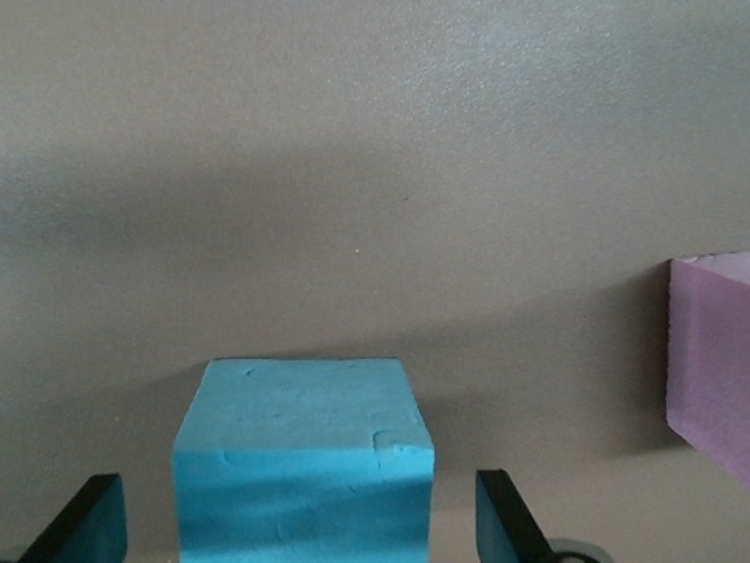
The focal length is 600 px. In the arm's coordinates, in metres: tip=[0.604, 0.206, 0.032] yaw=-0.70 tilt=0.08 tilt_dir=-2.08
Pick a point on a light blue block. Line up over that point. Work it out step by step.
Light blue block: at (305, 494)
Where the gripper would land: (301, 480)
Gap right in the image ~ 0.002 m
Gap up in the image ~ 0.011 m, ignoring height (the point only appears below the landing spot because of the viewpoint)
Image right, in the arm's axes = (cos(yaw), sin(yaw)) = (cos(-0.70), sin(-0.70)) = (0.765, -0.644)
Image up, in the arm's axes = (-sin(yaw), cos(yaw)) = (0.644, 0.765)
Move = gap right * image right + gap up * image up = 0.002 * (0.765, -0.644) + 0.011 * (0.644, 0.765) = (0.009, 0.007) m
Target = tip + move = (0.604, 0.206) + (0.009, 0.007) = (0.613, 0.213) m
Length of the move = sqrt(0.009**2 + 0.007**2) = 0.011 m
Lined up to begin with (within 0.02 m)? 0.011 < 0.02, so yes
